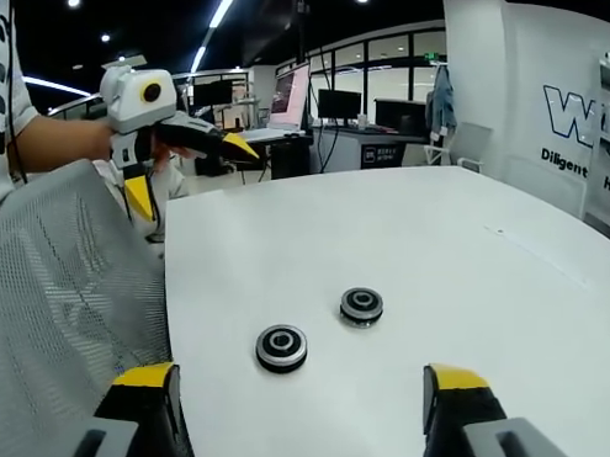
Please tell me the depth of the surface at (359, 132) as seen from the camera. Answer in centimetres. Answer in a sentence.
Looking through the camera, the surface at (359, 132) is about 209.1 centimetres away.

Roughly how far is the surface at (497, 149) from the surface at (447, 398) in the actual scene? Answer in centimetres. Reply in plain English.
Straight-line distance, the surface at (497, 149) to the surface at (447, 398): 239.1 centimetres.

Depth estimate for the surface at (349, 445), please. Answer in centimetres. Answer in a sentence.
Looking through the camera, the surface at (349, 445) is about 13.0 centimetres away.

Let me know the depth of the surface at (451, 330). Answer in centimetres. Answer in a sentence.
Judging by eye, the surface at (451, 330) is 22.2 centimetres from the camera.

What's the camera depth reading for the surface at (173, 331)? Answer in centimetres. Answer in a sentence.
Judging by eye, the surface at (173, 331) is 22.0 centimetres from the camera.

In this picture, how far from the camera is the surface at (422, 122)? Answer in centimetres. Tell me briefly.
The surface at (422, 122) is at a depth of 231.7 centimetres.

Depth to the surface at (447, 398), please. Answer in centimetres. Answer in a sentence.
The camera is separated from the surface at (447, 398) by 9.4 centimetres.

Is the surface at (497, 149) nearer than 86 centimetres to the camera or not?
No.

